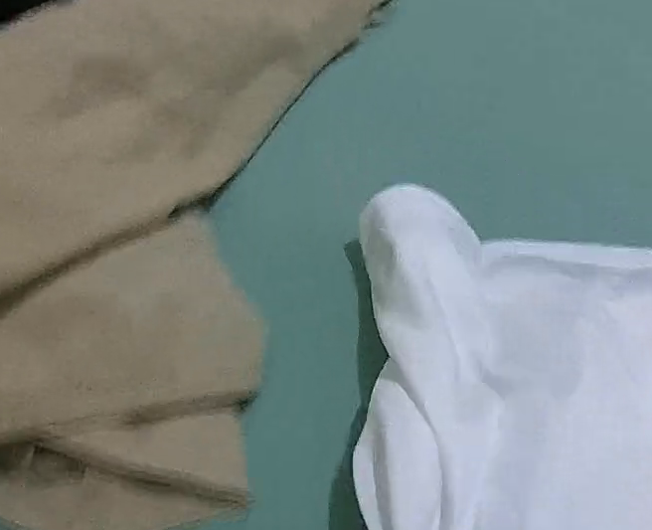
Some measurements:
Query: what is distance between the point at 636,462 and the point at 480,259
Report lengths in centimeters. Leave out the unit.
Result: 7.6
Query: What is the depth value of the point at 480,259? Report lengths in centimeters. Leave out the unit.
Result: 18.4
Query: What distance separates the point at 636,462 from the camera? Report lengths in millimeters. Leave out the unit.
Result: 143
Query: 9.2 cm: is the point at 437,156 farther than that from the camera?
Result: yes
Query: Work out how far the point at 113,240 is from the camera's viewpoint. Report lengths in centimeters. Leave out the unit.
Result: 15.7
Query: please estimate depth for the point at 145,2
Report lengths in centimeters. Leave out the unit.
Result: 18.5
